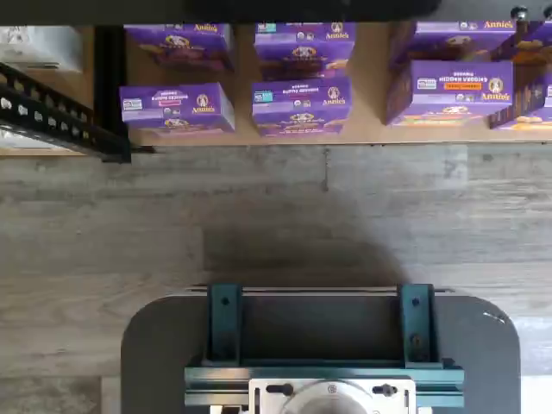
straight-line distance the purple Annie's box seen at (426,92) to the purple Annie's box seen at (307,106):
0.163 m
